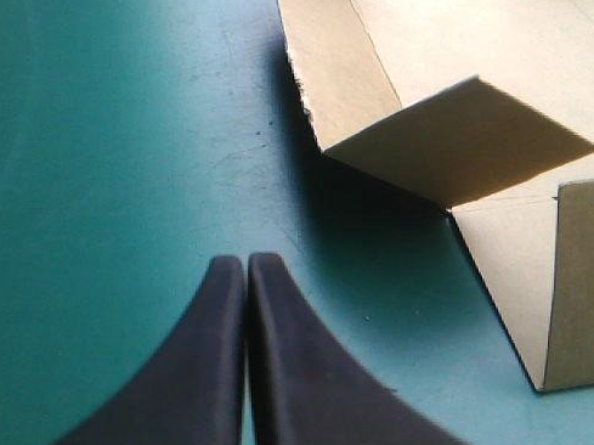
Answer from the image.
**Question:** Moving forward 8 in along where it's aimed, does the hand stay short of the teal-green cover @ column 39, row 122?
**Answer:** Yep

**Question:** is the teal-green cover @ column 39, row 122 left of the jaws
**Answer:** Yep

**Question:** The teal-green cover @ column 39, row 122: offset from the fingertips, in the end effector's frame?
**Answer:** 5.4 in to the left, 2.5 in down, 11.5 in forward

